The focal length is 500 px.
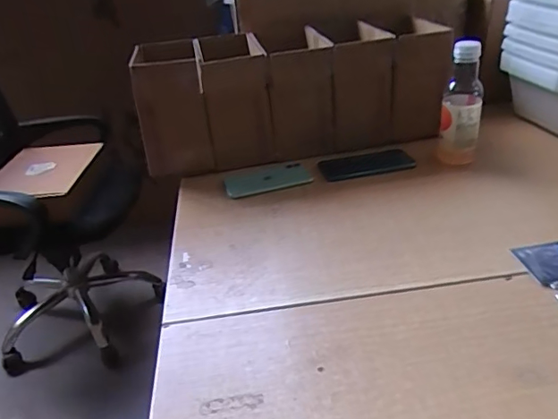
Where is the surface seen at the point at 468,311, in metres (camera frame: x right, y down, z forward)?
(0.208, 0.112, 0.549)

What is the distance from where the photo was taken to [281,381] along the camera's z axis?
490 millimetres

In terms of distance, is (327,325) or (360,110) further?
(360,110)

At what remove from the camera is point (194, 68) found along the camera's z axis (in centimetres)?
83.7

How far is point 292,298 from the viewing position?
0.596 m

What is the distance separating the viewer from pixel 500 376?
471 mm

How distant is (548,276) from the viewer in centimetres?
58.6

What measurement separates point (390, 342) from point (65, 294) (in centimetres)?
134.5

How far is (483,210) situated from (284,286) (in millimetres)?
319

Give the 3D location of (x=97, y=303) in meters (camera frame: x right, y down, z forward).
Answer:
(-0.612, 0.316, 1.705)

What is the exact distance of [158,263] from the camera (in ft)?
6.425

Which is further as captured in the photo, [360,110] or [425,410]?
[360,110]

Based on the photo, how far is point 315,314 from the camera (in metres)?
0.571

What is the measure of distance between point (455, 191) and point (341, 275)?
0.283 meters

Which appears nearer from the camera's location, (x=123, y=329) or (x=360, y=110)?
(x=360, y=110)

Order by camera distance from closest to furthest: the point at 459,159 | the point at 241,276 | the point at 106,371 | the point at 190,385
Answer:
the point at 190,385 < the point at 241,276 < the point at 459,159 < the point at 106,371

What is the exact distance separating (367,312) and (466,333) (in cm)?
10.7

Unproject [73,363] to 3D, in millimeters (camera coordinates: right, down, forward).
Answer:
(-632, 475, 1555)

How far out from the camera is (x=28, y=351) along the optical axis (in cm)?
158.0

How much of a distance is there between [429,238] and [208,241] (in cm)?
31.0

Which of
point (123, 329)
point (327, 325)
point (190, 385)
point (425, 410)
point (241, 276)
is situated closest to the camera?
point (425, 410)

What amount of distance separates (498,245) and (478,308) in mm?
123

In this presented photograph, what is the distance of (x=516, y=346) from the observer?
0.498m
